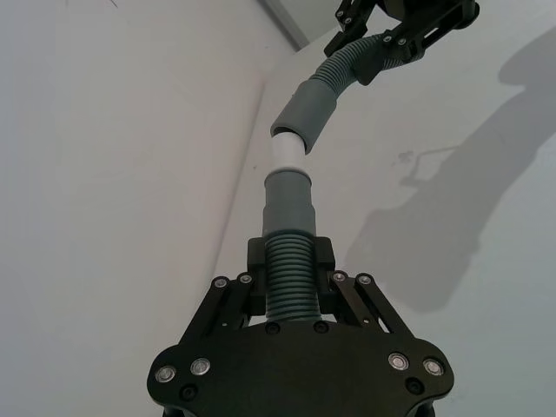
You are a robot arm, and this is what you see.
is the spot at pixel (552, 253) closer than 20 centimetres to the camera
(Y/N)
N
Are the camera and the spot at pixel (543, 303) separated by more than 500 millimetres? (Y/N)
N
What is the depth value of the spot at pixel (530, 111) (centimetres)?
30.7 centimetres
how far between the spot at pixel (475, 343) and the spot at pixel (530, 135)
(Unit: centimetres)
19.1 centimetres
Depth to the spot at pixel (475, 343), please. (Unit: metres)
0.232 metres
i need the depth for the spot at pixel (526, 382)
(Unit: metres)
0.204 metres
